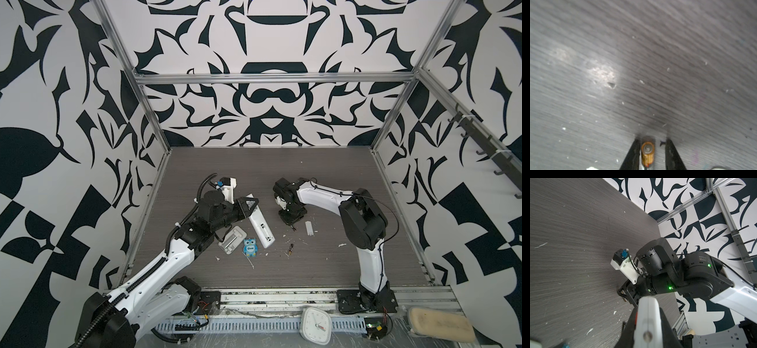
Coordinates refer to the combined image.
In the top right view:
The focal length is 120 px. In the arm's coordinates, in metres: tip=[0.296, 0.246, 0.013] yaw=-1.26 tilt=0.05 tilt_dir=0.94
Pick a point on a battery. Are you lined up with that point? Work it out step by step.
Battery: at (647, 152)
Spot straight below the gripper: (652, 145)
Error right in the image ≈ -0.004 m
Error up in the image ≈ -0.002 m
Image right, in the arm's axes = (cos(yaw), sin(yaw)) = (cos(-1.26), sin(-1.26)) = (0.306, -0.952)
Image up, in the arm's axes = (-sin(yaw), cos(yaw)) = (0.952, 0.306)
Move = error right × image right + error up × image up = -0.004 × (0.306, -0.952) + (-0.002) × (0.952, 0.306) = (-0.003, 0.003) m
Target = tip + move = (0.296, 0.246) + (-0.003, 0.003) = (0.293, 0.249) m
Distance to move = √((-0.003)² + 0.003²) = 0.004 m
Lined up (within 0.02 m)? 0.004 < 0.02, so yes
